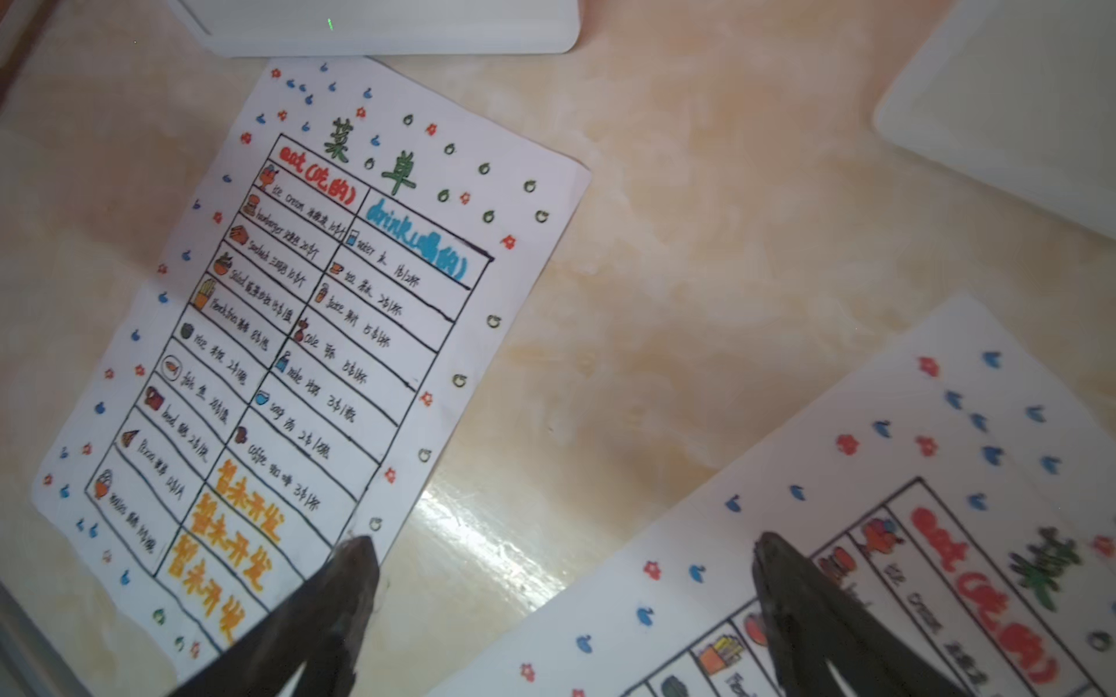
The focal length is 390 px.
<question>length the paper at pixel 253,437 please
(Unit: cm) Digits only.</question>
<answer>29.5</answer>
